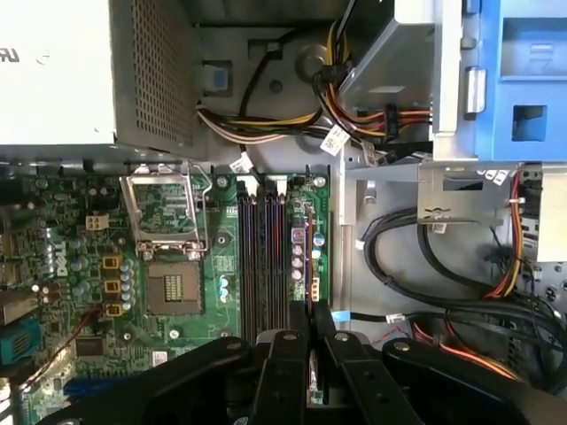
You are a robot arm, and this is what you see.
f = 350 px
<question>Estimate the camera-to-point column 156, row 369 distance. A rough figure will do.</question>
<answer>4 inches</answer>
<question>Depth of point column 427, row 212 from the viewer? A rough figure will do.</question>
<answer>9 inches</answer>
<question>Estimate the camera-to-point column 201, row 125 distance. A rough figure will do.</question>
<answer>10 inches</answer>
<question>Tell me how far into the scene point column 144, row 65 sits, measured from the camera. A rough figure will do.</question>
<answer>6 inches</answer>
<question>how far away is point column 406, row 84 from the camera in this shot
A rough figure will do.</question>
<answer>7 inches</answer>
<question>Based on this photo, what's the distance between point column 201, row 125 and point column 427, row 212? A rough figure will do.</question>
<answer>7 inches</answer>
